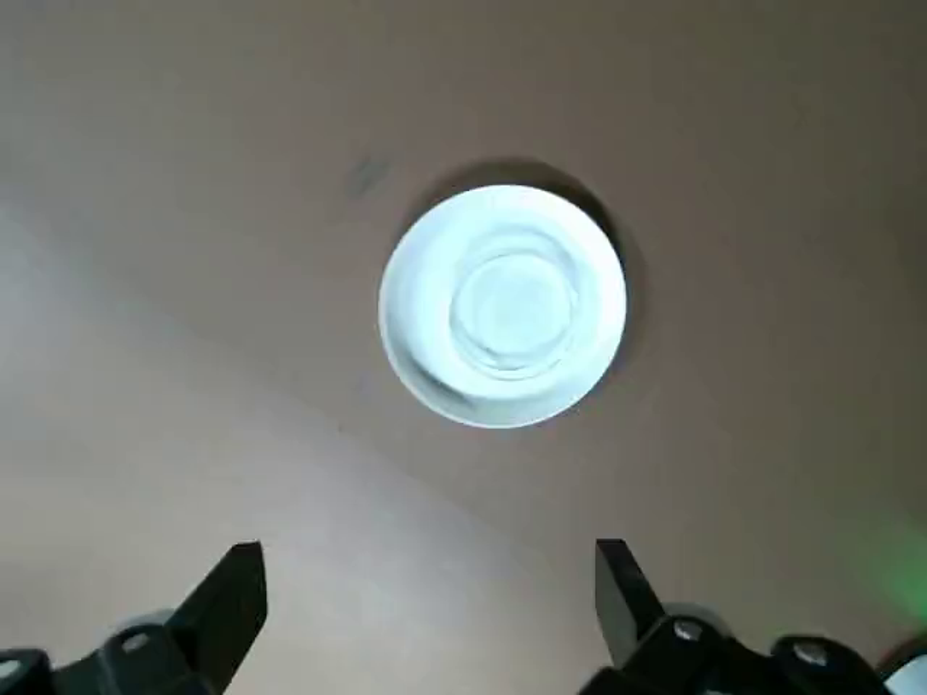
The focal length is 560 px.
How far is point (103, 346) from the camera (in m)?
0.42
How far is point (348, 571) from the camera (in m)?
0.48
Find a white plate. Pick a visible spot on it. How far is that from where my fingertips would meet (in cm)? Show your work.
Where the fingertips would meet: at (434, 546), depth ≈ 15.6 cm
White plate: at (503, 297), depth ≈ 42.9 cm
Forward = object depth − fingertip depth = 42.9 − 15.6 = 27.3 cm
Right of the fingertips ≈ 3.8 cm
Down from the fingertips ≈ -9.5 cm
Total distance = √(forward² + right² + down²) = √(27.3² + 3.8² + (-9.5)²) = 29.2 cm
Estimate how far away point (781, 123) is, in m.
0.41
